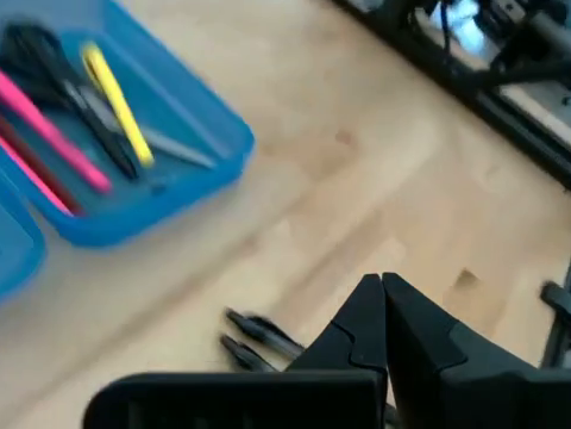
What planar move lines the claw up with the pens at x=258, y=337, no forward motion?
2.5 inches to the left; 3.8 inches down
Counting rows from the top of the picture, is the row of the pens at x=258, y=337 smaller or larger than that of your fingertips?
larger
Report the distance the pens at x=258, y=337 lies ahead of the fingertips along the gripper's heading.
4.2 inches
